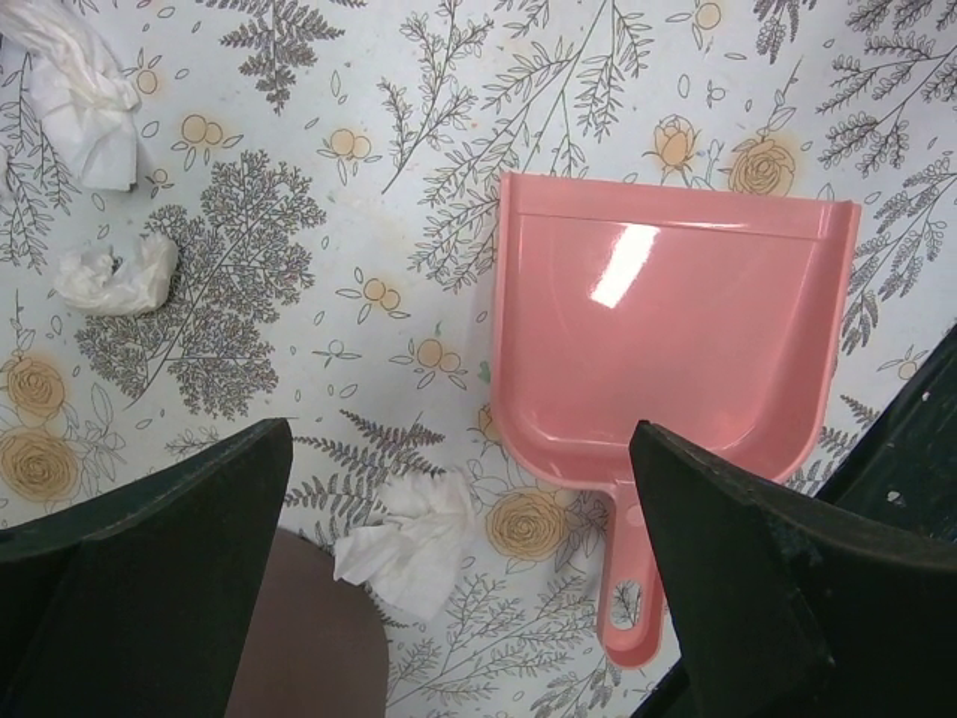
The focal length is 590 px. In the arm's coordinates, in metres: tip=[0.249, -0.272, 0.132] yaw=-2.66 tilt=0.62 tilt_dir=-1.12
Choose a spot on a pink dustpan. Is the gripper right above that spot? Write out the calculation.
Pink dustpan: pixel (682, 310)
Where the gripper would land: (459, 340)
Offset right in the picture ≈ 0.096 m
Offset up in the picture ≈ 0.014 m
Picture right, in the arm's axes = (cos(yaw), sin(yaw)) = (cos(-2.66), sin(-2.66)) = (-0.886, -0.463)
Picture up, in the arm's axes = (-sin(yaw), cos(yaw)) = (0.463, -0.886)
Move = offset right × picture right + offset up × picture up = 0.096 × (-0.886, -0.463) + 0.014 × (0.463, -0.886) = (-0.079, -0.057) m
Goal = tip + move = (0.249, -0.272) + (-0.079, -0.057) = (0.170, -0.329) m
Length of the move = √((-0.079)² + (-0.057)²) = 0.097 m
Lined up (within 0.02 m)? 0.097 ≥ 0.02, so no
